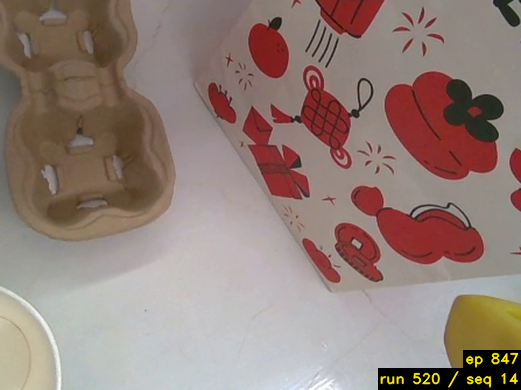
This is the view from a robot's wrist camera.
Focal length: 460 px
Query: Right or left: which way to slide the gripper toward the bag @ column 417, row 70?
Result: That's right.
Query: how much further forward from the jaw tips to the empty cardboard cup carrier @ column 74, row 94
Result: 22.5 cm in the pointing direction.
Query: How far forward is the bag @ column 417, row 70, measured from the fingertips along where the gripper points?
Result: The bag @ column 417, row 70 is 14.8 cm ahead.
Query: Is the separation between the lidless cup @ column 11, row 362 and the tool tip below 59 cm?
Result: yes
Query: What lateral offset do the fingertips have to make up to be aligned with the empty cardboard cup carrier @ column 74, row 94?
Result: 9.4 cm left or so.
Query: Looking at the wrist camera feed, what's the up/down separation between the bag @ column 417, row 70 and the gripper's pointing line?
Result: About 1.1 cm up.
